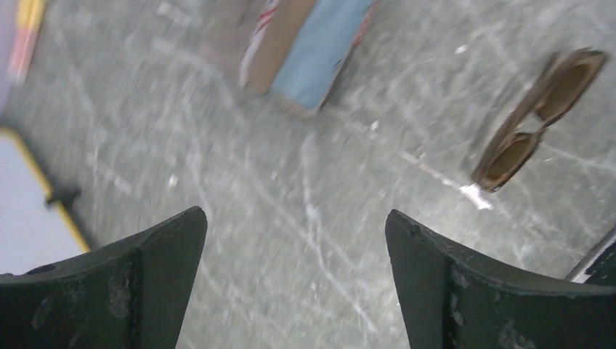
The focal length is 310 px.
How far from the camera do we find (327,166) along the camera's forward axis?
360 mm

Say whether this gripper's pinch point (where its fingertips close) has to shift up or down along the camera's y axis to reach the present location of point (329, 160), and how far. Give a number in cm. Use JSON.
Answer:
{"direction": "up", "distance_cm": 3.6}

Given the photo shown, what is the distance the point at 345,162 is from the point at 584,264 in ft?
0.881

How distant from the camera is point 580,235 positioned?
0.318 metres

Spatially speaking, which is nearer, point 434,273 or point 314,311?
point 434,273

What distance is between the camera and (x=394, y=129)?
33.9 centimetres

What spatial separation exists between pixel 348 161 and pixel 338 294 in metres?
0.162

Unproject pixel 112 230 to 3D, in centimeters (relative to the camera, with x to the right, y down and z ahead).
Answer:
(-27.1, 7.6, 43.4)

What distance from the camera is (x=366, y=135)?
0.345m

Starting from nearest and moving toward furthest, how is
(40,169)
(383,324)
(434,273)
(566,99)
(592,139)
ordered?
(434,273) < (566,99) < (592,139) < (383,324) < (40,169)

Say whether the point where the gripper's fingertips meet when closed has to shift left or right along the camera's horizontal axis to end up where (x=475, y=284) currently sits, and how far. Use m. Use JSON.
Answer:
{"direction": "right", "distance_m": 0.044}

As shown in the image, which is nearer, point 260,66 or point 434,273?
point 434,273

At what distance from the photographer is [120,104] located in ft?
1.315

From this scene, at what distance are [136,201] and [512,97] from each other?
1.517ft

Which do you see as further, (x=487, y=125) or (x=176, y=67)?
(x=176, y=67)

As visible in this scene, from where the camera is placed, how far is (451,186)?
13.22 inches

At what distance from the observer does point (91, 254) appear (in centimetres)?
8.9

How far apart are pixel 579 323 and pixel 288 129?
0.330 meters

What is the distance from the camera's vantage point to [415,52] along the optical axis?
1.058ft

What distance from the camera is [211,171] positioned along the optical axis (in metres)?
0.390

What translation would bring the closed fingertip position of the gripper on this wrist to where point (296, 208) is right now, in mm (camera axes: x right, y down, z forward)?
(-7, 20, 226)

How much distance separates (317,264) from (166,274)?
0.289 m

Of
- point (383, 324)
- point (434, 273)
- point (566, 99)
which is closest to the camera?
point (434, 273)

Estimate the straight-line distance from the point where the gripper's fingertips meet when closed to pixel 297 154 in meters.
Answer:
0.219

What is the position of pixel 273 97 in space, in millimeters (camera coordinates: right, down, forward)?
(-39, -90, 360)

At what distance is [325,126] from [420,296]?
0.880 ft

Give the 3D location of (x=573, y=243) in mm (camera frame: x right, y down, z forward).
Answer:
(275, 70, 321)
